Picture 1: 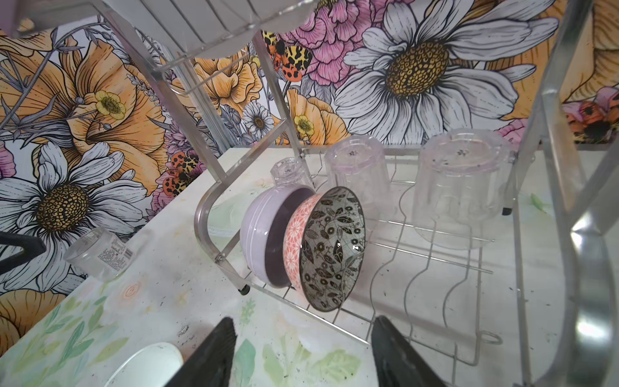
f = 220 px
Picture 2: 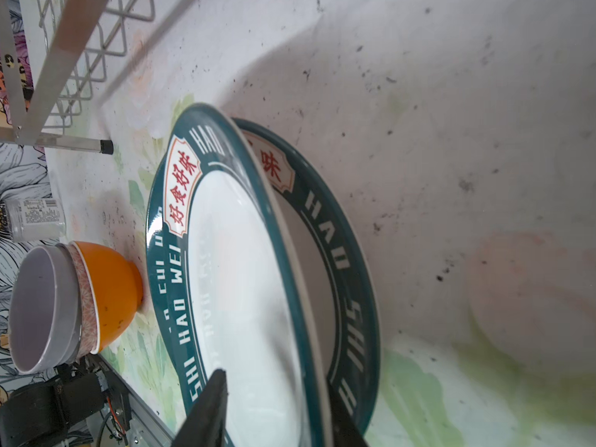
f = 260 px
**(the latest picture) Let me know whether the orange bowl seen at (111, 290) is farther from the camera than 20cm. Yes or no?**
Yes.

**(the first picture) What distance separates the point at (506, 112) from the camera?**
I'd estimate 36.9cm.

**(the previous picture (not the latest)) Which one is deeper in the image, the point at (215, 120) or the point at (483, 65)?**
It's the point at (215, 120).

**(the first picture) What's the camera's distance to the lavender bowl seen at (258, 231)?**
Its depth is about 20.9cm.

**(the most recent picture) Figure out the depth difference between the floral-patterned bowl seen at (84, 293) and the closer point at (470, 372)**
The floral-patterned bowl seen at (84, 293) is 11.2cm farther back.

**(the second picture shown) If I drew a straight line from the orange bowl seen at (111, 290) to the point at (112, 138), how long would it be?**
16.8cm or so.

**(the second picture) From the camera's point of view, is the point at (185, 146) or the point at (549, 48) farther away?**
That's the point at (185, 146).

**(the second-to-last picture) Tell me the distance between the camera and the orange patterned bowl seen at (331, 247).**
Somewhere near 27.4cm.

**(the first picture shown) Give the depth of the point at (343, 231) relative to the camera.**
Maybe 27.2cm.

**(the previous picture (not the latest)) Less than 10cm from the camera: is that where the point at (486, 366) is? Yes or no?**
No.

